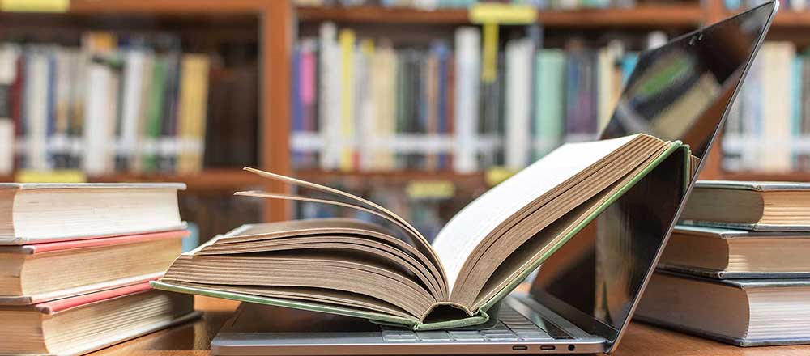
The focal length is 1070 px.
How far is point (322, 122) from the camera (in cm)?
181.7
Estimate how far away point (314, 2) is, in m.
1.856
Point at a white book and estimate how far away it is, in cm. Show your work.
Pixel: (329, 96)
Edges: (329, 22), (330, 169)
Size in pixels = sqrt((330 - 329)**2 + (169 - 22)**2) = 147 px
Physical size ~ 25.0 cm
Distance = focal length * physical size / size in pixels = 1070 * 25.0 / 147 = 182.0 cm
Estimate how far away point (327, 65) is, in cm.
182.5
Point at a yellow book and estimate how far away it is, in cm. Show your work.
Pixel: (346, 97)
Edges: (346, 170), (347, 29)
Size in pixels = sqrt((347 - 346)**2 + (170 - 29)**2) = 141 px
Physical size ~ 24.0 cm
Distance = focal length * physical size / size in pixels = 1070 * 24.0 / 141 = 182.1 cm
